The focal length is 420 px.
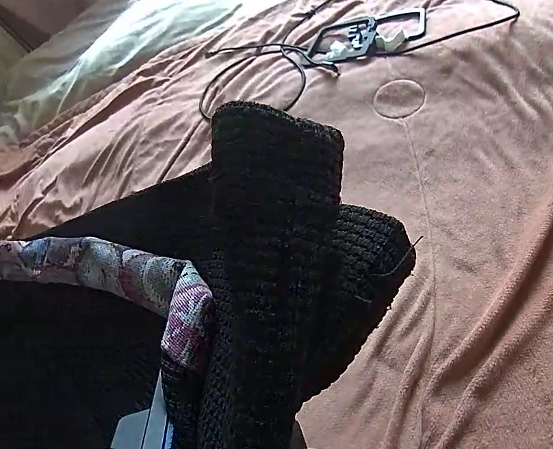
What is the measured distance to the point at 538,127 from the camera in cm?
35.6

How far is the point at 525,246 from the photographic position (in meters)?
0.292

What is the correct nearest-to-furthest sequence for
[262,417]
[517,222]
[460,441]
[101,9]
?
[262,417], [460,441], [517,222], [101,9]

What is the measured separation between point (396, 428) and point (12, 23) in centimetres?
186.2

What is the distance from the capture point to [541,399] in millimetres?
218

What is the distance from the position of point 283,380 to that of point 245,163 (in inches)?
1.81

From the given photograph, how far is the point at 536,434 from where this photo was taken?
20.6cm

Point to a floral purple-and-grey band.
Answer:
(103, 263)

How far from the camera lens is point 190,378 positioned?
98mm

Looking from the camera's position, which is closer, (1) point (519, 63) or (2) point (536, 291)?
(2) point (536, 291)

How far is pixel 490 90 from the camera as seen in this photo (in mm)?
406

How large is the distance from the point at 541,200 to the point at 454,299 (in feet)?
0.401

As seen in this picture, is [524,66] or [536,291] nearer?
[536,291]

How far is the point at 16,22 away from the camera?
4.492ft

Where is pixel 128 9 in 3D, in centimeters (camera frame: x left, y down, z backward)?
(42.9, -68.6, -116.8)

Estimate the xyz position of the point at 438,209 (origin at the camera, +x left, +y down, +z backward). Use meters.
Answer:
(-0.142, -0.016, -0.358)

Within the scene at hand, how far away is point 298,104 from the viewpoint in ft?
1.771

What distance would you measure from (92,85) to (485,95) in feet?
2.937
